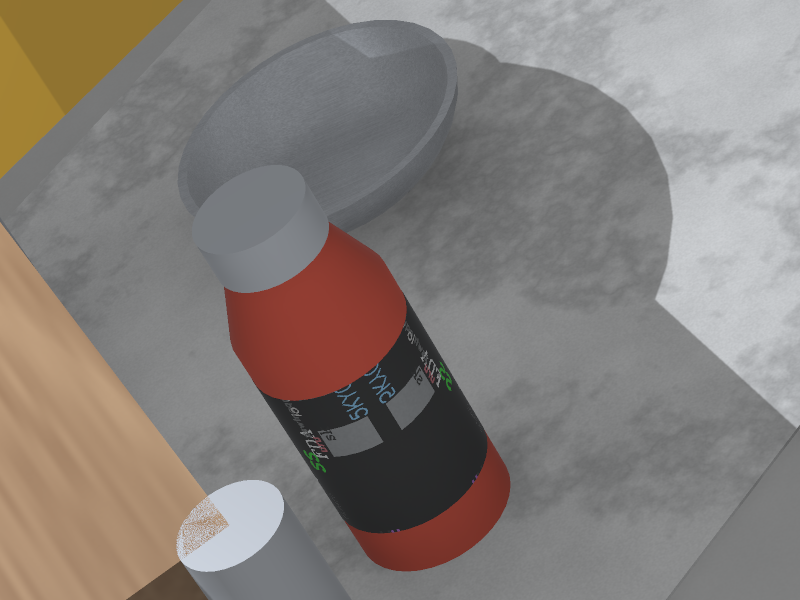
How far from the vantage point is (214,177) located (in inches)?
36.96

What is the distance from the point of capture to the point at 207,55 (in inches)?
40.04

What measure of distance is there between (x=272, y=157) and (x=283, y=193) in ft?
0.66

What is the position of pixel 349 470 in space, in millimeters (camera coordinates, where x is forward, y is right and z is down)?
(778, -12, 42)

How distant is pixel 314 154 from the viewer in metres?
0.94

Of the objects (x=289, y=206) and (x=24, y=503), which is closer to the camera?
(x=24, y=503)

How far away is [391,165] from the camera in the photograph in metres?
0.92

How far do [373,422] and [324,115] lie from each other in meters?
0.20

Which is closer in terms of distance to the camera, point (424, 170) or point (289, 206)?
point (289, 206)

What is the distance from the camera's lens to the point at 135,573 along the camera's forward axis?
449 mm

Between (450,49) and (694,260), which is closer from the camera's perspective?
(694,260)

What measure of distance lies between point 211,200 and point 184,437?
5.37 inches

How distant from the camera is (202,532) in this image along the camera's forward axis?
0.45 metres

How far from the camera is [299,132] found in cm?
95.3

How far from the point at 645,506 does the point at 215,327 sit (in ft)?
0.58

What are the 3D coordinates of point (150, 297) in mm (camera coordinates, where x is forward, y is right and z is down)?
(935, -74, -1)

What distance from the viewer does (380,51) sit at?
94.6 cm
